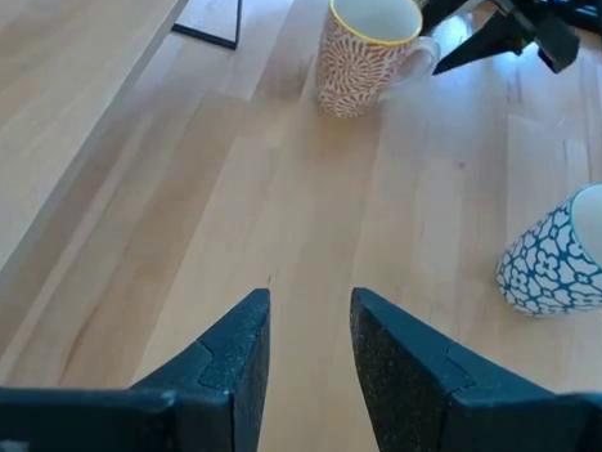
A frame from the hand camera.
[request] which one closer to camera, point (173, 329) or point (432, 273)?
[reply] point (173, 329)
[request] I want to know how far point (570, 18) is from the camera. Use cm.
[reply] Roughly 61.4 cm from the viewpoint.
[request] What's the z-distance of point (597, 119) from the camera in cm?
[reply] That's 53.4 cm.
